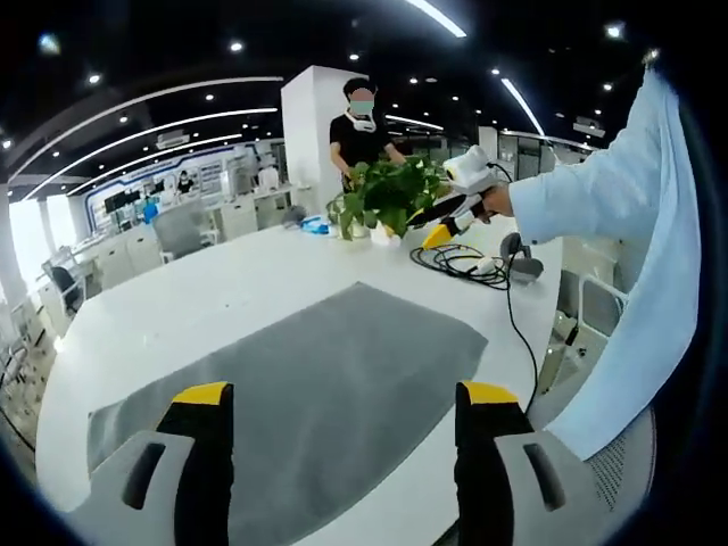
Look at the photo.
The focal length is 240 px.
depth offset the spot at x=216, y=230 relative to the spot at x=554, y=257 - 1385 mm
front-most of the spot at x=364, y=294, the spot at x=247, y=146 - The spot at x=364, y=294
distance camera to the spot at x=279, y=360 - 367 mm
